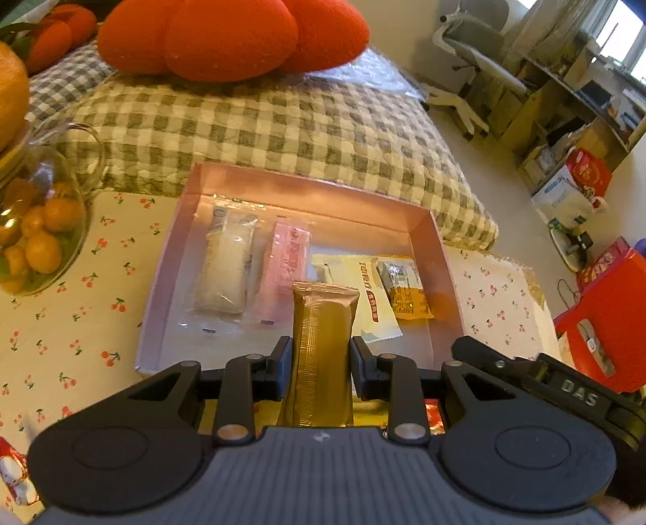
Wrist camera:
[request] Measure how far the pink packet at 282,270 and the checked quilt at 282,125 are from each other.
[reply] 15.9 cm.
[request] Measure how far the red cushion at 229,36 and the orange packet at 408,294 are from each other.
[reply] 30.1 cm.
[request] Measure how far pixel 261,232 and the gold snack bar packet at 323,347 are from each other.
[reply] 17.1 cm.
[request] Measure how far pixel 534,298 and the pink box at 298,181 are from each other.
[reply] 38.6 cm.
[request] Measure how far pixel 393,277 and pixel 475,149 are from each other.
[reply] 161.5 cm.
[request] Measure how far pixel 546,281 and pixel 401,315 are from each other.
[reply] 119.7 cm.
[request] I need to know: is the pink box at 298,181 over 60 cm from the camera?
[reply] No.
